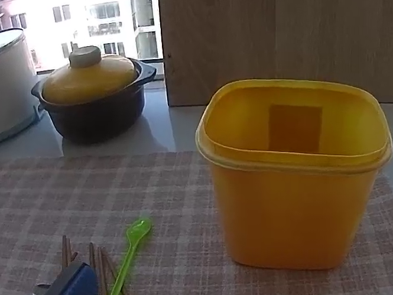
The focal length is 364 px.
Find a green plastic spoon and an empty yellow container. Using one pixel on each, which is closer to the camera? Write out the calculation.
Green plastic spoon: at (118, 289), depth ≈ 29.7 cm
Empty yellow container: at (293, 186), depth ≈ 24.7 cm
Compare the depths: 24.7 < 29.7
Answer: empty yellow container
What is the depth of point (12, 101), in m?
0.496
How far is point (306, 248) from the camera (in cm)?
30.0
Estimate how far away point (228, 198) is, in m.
0.276
